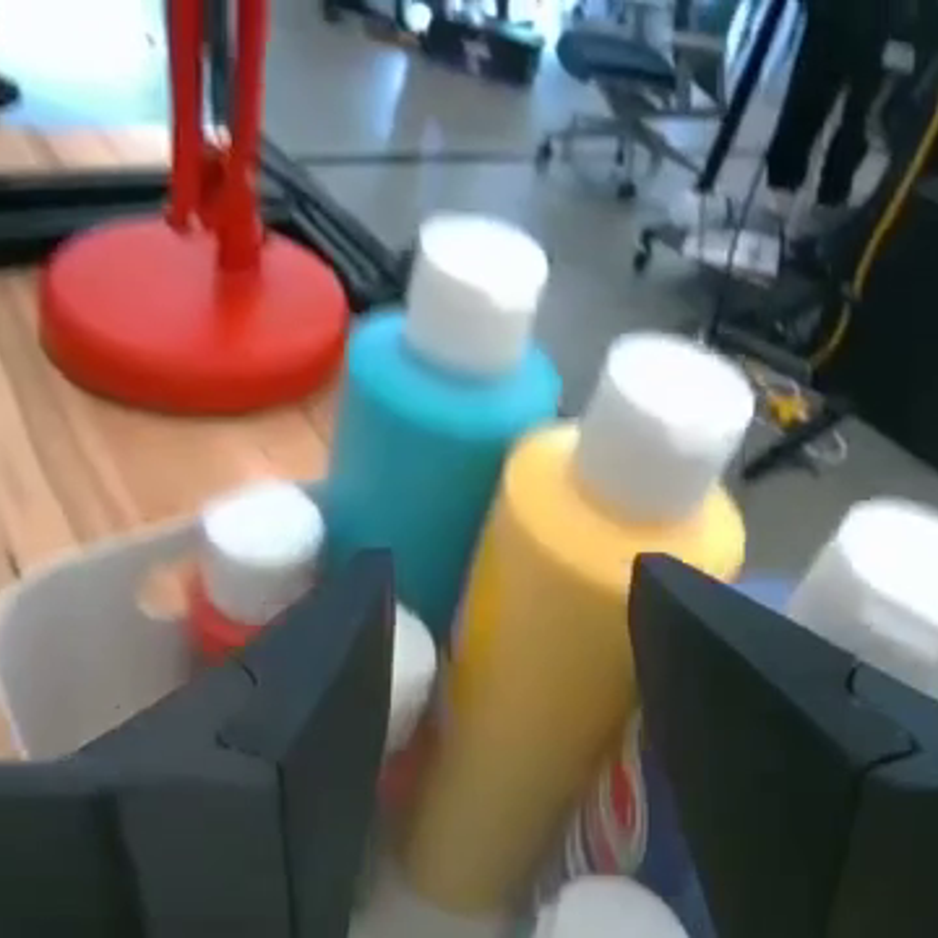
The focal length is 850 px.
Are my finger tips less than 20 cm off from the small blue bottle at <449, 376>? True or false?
true

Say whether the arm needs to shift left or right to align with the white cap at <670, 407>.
right

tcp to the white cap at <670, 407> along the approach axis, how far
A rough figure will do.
0.04 m

